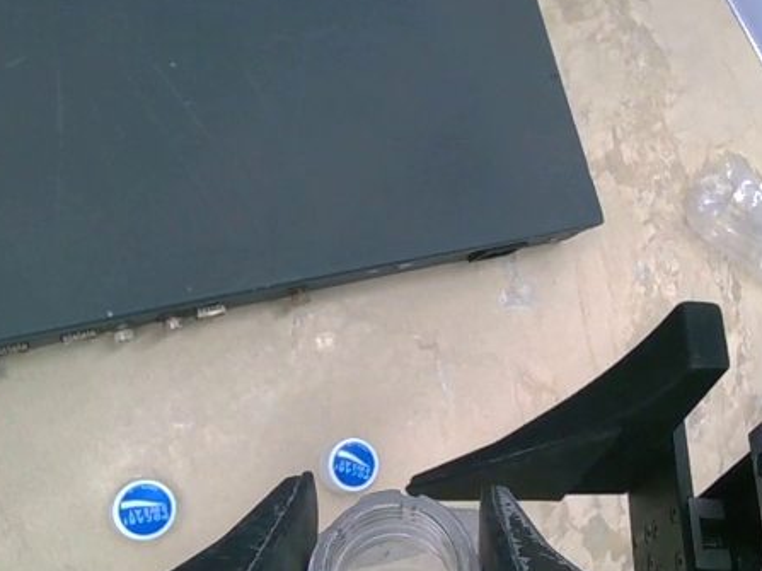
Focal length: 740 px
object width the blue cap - 29 millimetres
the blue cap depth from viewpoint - 353 millimetres
